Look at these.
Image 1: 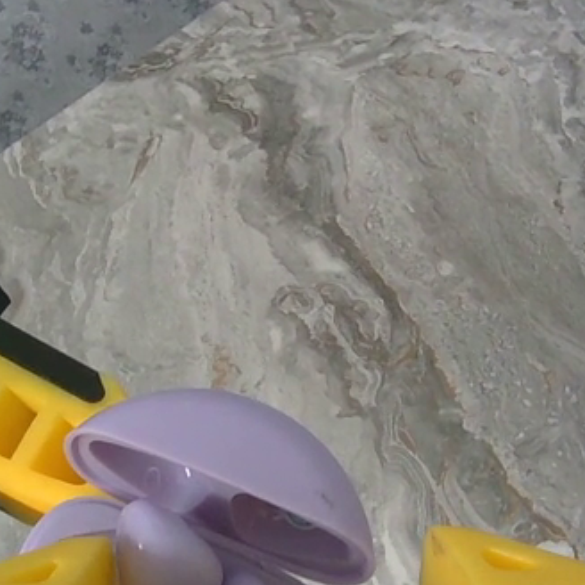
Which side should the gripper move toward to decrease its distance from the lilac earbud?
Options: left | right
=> left
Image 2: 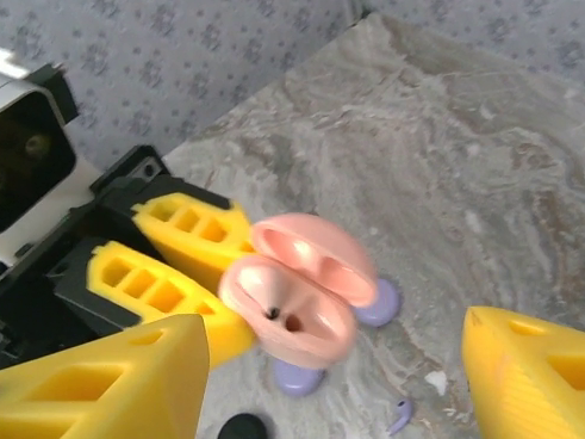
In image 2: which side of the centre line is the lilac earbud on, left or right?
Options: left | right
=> right
